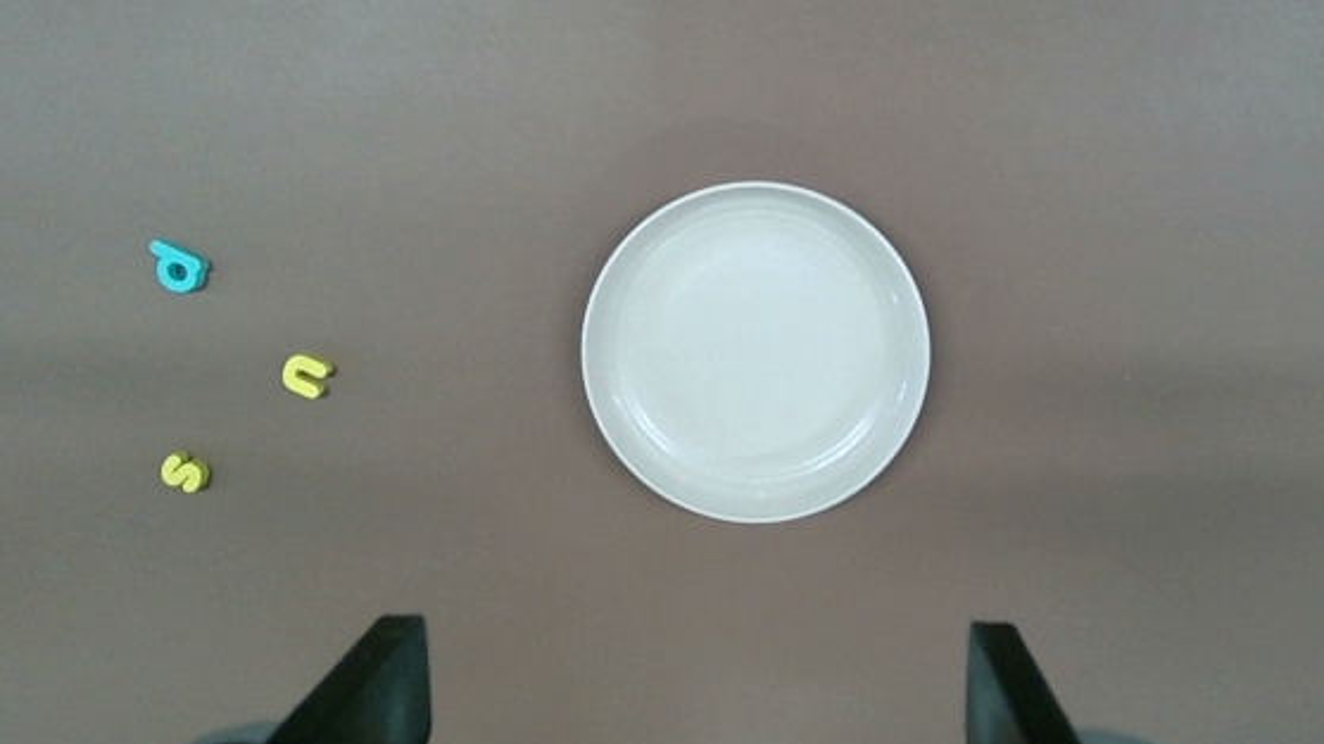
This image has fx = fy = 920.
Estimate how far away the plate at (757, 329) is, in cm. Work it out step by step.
Actual size: about 19.8 cm
Edge pixels: (583, 351), (928, 351)
Size in the image = 928 - 583 = 345 px
Distance from the camera = focal length * actual size / size in the image = 920 * 19.8 / 345 = 52.8 cm
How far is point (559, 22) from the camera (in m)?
0.52
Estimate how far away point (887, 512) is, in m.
0.56
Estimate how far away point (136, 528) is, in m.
0.57
